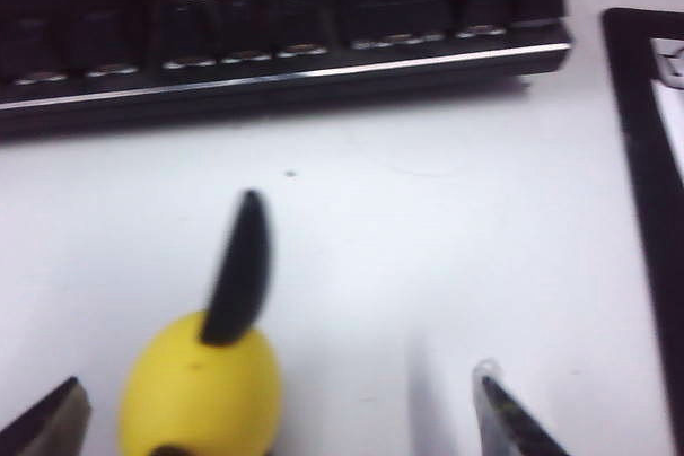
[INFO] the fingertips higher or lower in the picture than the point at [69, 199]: lower
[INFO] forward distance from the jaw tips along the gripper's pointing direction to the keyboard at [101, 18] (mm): 109
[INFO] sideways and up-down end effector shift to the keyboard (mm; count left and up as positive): [68, 39]
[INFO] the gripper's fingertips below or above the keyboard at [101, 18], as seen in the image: below
